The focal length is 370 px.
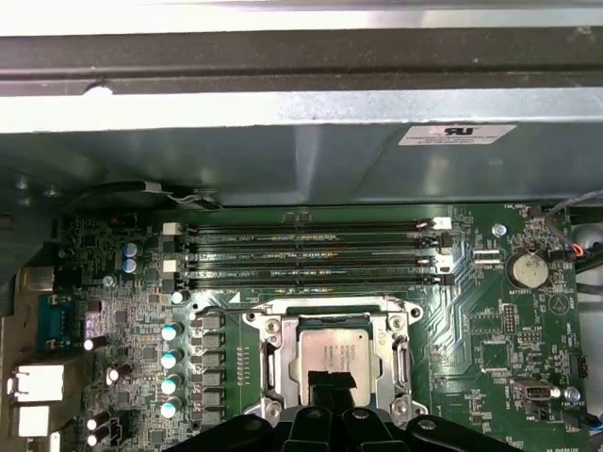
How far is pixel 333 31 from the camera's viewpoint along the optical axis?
0.231 feet

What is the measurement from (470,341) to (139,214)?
0.21 m

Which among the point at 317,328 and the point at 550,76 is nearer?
the point at 550,76

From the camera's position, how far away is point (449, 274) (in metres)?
0.20

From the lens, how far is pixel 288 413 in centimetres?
11.3

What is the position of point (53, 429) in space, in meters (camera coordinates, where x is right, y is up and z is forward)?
(-0.124, -0.099, 0.184)

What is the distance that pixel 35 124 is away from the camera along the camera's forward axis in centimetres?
7.1

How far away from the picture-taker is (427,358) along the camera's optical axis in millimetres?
212

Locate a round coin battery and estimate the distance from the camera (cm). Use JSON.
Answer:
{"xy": [525, 271], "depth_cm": 21.1}

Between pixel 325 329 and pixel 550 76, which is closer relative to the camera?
pixel 550 76

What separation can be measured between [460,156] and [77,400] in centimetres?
22.9

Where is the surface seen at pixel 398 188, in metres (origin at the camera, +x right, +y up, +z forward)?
(0.048, 0.021, 0.186)

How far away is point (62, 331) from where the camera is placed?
8.13 inches

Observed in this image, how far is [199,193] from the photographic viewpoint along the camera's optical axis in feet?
0.65

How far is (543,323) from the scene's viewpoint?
0.21m

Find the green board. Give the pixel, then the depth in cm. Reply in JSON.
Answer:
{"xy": [490, 329], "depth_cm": 21.3}

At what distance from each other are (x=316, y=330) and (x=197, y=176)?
104 millimetres

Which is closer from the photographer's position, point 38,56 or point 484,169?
point 38,56

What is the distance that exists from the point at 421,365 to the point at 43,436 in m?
0.20

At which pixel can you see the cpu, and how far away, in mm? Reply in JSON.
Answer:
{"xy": [332, 350], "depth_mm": 204}
